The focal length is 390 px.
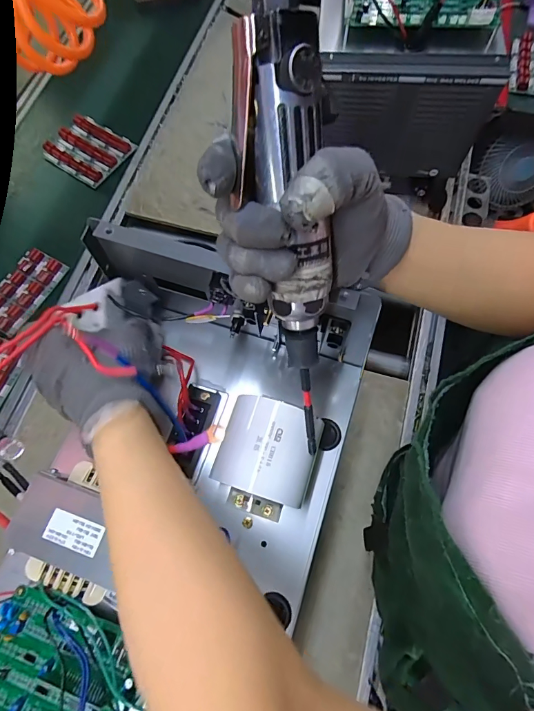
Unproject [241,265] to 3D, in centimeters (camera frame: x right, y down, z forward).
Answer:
(-1.4, -4.9, 21.2)

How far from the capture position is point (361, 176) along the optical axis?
19.3 cm

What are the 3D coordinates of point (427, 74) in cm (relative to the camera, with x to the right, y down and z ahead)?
(22.1, -38.9, 53.2)

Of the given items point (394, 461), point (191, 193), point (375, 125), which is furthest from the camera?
point (191, 193)

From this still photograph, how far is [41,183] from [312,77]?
87.4cm

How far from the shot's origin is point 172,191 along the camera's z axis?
772 millimetres

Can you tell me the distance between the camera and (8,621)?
304 mm

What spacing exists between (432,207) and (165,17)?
2.878ft

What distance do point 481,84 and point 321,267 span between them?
1.729ft

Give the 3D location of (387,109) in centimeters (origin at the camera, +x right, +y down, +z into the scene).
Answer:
(18.2, -37.4, 58.4)

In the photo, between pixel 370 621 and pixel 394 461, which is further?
pixel 370 621

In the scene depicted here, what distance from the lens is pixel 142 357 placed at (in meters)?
0.28

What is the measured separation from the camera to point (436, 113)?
0.58 meters

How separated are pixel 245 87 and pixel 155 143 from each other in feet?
2.51

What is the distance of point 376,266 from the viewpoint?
0.831 ft

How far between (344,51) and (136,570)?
2.177 ft

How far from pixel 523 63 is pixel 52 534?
114.7 cm

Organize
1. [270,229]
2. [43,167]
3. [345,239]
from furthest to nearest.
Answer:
1. [43,167]
2. [345,239]
3. [270,229]

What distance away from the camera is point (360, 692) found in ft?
1.66

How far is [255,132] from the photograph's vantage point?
0.633ft

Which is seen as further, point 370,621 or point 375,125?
point 375,125

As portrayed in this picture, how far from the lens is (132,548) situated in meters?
0.21

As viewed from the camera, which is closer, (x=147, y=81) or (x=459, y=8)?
(x=459, y=8)
